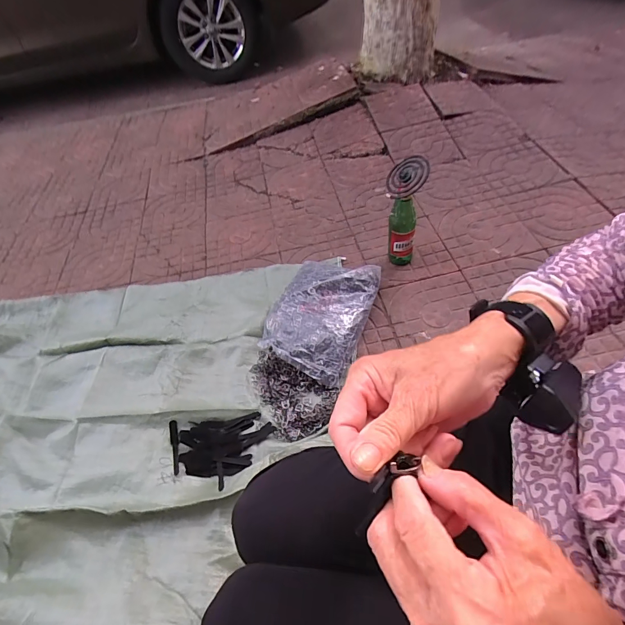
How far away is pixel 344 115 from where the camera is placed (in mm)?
1482

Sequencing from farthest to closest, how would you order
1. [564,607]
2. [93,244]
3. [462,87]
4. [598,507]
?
1. [462,87]
2. [93,244]
3. [598,507]
4. [564,607]

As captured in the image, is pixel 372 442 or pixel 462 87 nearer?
pixel 372 442

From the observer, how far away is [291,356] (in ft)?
2.73

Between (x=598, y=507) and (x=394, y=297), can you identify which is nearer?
(x=598, y=507)

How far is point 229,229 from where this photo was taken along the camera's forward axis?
1.21m

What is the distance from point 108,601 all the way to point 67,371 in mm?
543

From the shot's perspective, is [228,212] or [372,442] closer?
[372,442]

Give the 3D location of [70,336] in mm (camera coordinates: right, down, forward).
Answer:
(-665, 66, 968)

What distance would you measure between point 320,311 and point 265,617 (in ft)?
2.08

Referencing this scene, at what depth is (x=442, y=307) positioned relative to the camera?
94.0 cm

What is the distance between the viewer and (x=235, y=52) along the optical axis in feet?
6.30

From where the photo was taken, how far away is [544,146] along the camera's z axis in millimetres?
1280

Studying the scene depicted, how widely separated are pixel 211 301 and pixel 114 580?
637mm

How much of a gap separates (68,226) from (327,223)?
36.98 inches

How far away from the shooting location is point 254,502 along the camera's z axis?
38.8 cm

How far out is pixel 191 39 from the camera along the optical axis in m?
1.82

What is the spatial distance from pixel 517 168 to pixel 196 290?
3.796ft

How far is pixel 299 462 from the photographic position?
411 mm

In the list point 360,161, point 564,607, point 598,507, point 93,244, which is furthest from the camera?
point 360,161

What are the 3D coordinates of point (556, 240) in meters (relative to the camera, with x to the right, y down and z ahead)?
(0.719, -0.213, 1.037)

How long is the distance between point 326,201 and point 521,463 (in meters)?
1.08

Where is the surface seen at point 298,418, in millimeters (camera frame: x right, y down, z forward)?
(-32, 238, 790)
